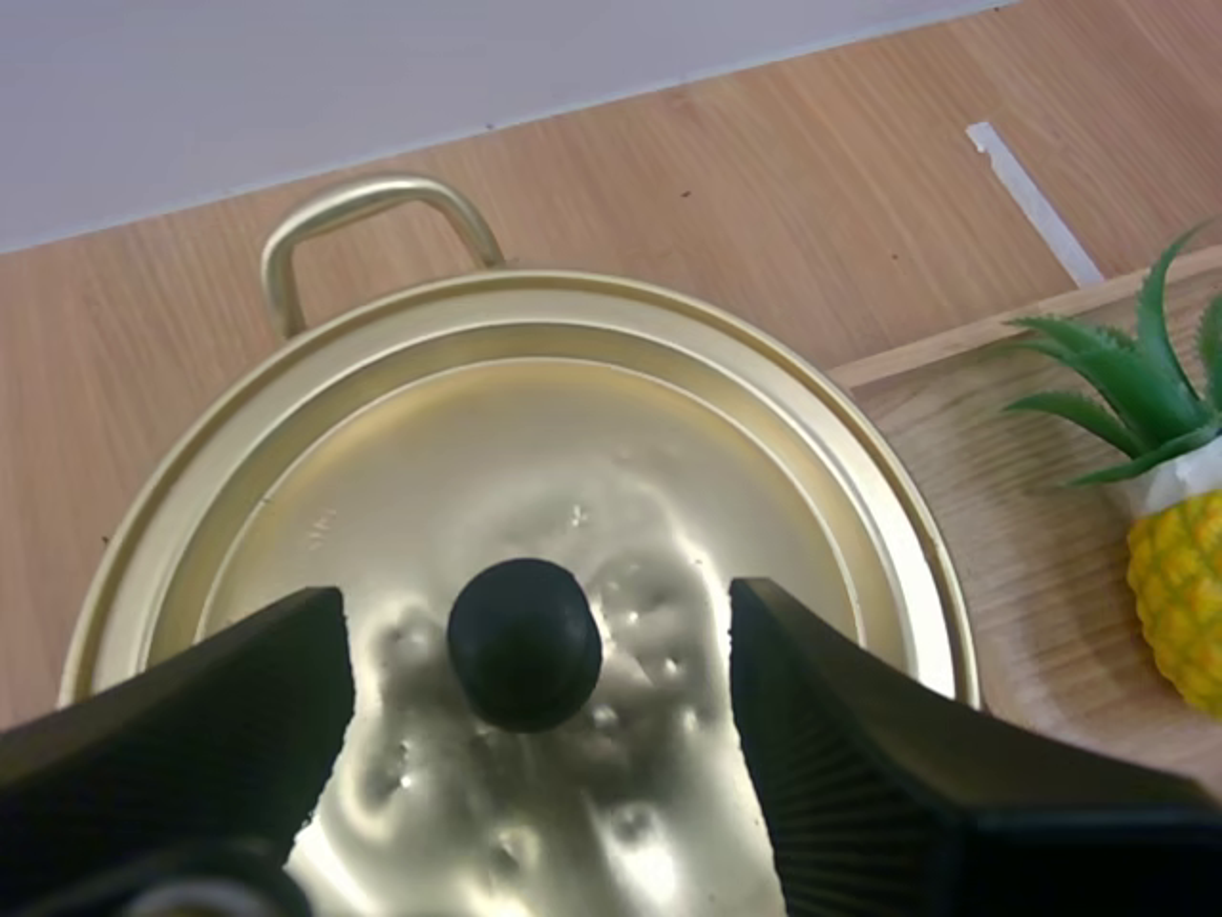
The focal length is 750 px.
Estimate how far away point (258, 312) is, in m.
0.252
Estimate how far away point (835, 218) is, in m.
0.281
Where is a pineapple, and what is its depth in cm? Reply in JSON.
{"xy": [1173, 574], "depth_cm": 18.5}
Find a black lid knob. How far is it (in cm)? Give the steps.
Pixel: (524, 644)
Opposite edges: (458, 679), (591, 612)
Span in the image = sqrt((591 - 458)^2 + (679 - 612)^2) = 149 px
True span: about 2.4 cm
Depth = focal length * true span / span in the image = 750 * 2.4 / 149 = 12.1 cm
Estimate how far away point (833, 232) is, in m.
0.279
